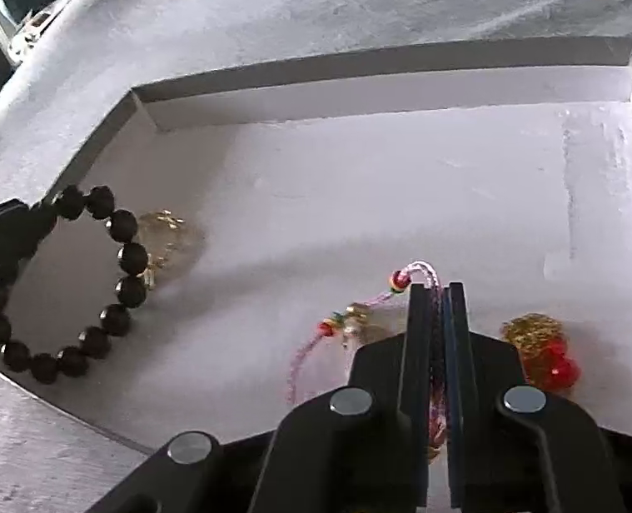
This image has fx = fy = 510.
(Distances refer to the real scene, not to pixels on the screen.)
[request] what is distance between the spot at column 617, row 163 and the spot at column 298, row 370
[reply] roughly 14.9cm
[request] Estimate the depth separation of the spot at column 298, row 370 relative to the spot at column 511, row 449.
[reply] roughly 11.3cm
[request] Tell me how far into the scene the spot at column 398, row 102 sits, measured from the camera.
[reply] roughly 23.9cm
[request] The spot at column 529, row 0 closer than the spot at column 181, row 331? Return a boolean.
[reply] false
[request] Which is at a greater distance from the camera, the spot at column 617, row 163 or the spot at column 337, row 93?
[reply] the spot at column 337, row 93
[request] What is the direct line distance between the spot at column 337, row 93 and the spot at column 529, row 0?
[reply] roughly 15.3cm
